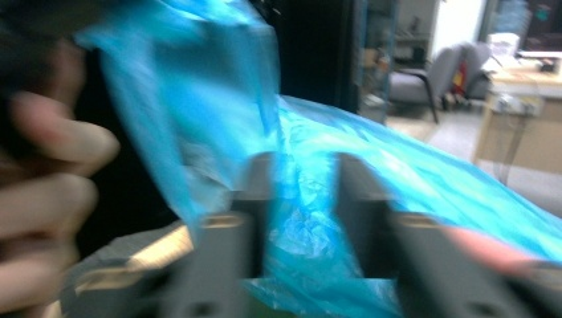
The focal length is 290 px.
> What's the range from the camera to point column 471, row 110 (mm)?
3332
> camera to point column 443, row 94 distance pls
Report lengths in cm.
315.8
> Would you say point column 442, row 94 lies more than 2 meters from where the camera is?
Yes
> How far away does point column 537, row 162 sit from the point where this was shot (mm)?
1315
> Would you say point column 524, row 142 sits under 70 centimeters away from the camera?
No
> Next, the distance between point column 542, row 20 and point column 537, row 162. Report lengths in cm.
73.9
